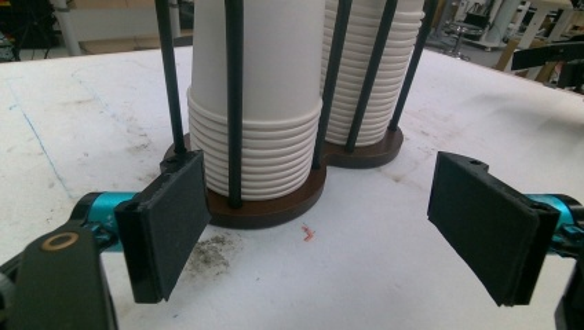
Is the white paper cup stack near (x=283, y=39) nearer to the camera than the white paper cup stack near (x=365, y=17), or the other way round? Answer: white paper cup stack near (x=283, y=39)
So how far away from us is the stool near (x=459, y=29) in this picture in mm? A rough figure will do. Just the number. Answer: 3273
